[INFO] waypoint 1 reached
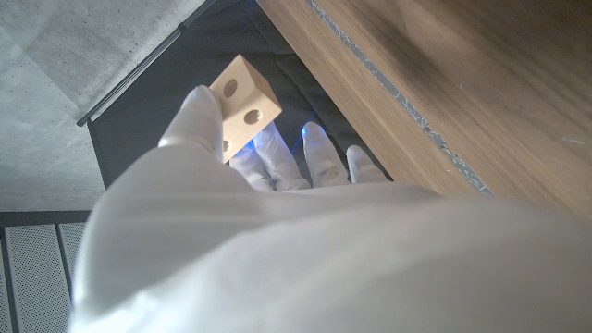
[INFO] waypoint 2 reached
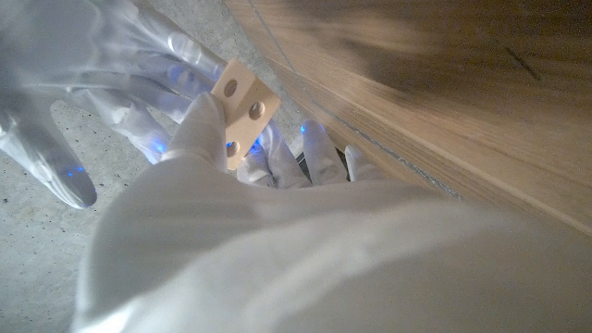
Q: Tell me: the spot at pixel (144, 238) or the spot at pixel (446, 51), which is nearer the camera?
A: The spot at pixel (144, 238) is in front.
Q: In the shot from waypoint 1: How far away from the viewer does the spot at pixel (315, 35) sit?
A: Roughly 36.1 cm from the viewpoint.
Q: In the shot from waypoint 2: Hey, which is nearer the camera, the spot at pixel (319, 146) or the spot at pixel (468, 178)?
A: The nearer one is the spot at pixel (319, 146).
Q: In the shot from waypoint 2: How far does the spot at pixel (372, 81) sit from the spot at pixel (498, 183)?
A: I get 13.5 cm.
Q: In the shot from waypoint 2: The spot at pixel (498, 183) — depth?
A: Depth: 16.9 cm.
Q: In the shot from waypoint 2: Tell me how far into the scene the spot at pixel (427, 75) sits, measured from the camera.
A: Close to 14.7 cm.
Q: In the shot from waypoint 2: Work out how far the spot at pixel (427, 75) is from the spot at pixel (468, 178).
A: I get 11.2 cm.
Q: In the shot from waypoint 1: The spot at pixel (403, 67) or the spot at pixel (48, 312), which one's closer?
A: Should be the spot at pixel (403, 67).
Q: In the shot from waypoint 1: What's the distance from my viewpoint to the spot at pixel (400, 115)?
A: I'd estimate 25.6 cm.
